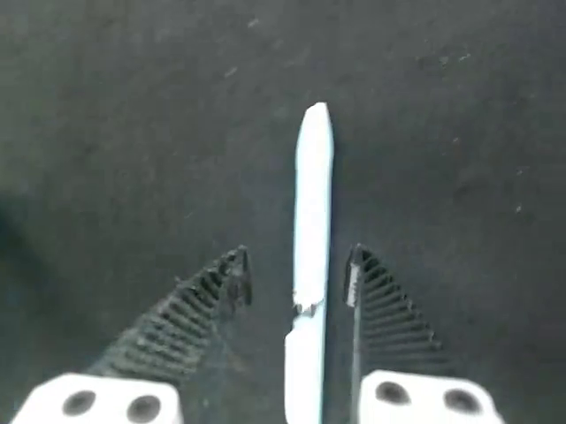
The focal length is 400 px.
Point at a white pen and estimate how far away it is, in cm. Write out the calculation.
Location: (315, 145)
Opposite edges: (293, 262), (327, 264)
Size in the image = √((327 − 293)² + (264 − 262)²) = 34 px
Actual size ≈ 1.4 cm
Distance = focal length × actual size / size in the image = 400 × 1.4 / 34 = 16.5 cm
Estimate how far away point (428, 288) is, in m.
0.170
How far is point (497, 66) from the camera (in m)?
0.148
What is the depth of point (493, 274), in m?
0.166
